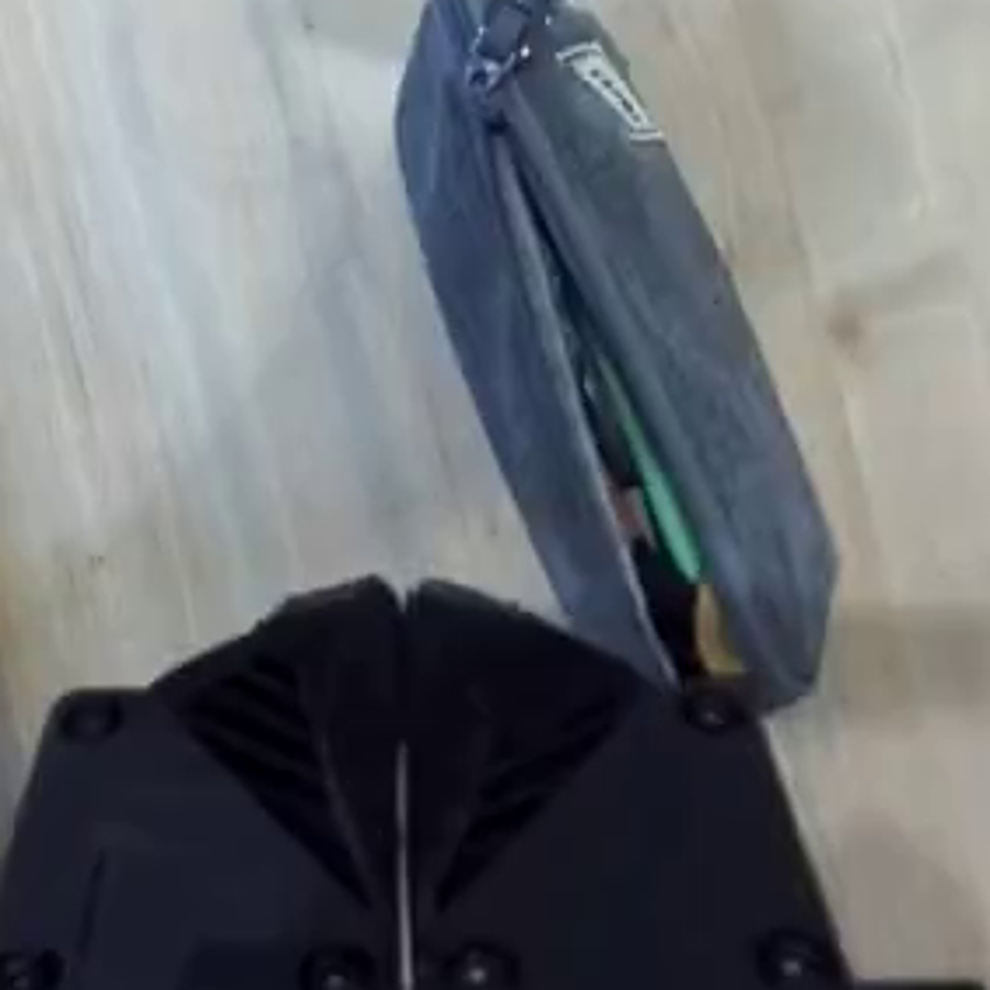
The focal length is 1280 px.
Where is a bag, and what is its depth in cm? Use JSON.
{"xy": [606, 299], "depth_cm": 33.7}
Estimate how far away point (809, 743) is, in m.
0.416
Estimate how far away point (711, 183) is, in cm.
41.8
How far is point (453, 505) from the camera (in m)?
0.432
